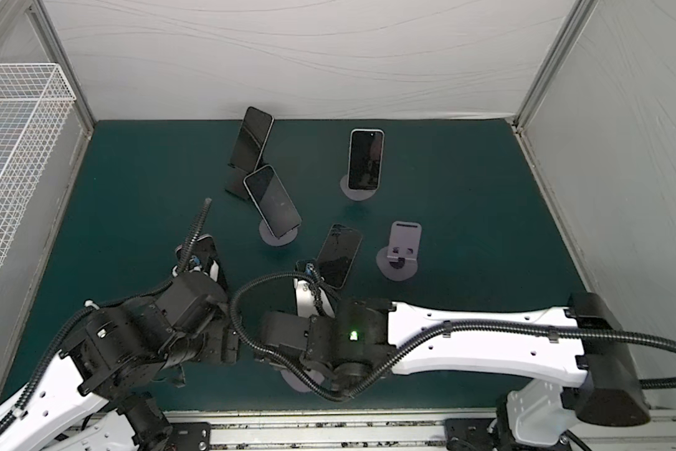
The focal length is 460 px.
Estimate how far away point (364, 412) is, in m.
0.805
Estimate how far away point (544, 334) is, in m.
0.431
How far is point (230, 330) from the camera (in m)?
0.656
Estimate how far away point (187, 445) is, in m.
0.751
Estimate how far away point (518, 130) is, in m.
1.266
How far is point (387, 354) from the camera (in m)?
0.465
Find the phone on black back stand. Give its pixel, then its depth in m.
(251, 132), 1.387 m
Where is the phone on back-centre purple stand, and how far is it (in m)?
(263, 185), 0.948 m
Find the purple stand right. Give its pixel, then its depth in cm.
(399, 261), 91.9 cm
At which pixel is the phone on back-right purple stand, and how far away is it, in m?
(364, 171), 1.037 m
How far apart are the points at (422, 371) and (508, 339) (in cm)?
9.7
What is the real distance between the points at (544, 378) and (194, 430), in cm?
58.0
